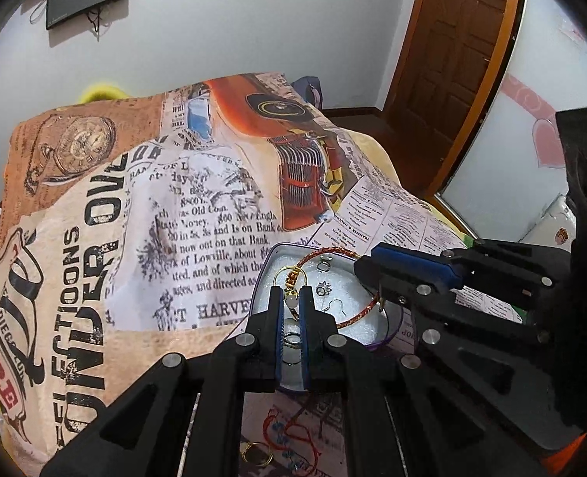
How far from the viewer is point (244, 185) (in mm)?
208

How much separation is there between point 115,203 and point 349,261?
8.14 inches

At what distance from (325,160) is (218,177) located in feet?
0.467

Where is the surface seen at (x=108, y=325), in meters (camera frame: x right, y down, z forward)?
(-0.125, 0.059, 0.117)

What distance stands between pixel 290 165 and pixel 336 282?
0.460ft

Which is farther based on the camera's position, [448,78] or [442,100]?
[442,100]

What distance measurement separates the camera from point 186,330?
0.145 m

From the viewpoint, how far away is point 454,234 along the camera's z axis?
23.7 cm

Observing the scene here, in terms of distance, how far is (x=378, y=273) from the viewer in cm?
12.2

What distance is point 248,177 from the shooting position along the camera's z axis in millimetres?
215

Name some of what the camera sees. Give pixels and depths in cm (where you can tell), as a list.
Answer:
- open purple-rimmed tin (270,261): 16.5 cm
- gold ring (256,451)
- bedspread (136,256): 14.2 cm
- wooden door (460,61): 97.6 cm

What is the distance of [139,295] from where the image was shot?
5.31 inches

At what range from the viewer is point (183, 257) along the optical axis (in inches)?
6.58

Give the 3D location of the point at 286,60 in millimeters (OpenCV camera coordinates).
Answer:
(-43, -1049, 1124)

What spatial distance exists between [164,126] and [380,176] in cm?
43.4

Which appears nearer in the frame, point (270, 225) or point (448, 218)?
point (270, 225)

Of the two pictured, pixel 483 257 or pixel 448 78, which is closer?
pixel 483 257

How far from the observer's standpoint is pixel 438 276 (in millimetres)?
103
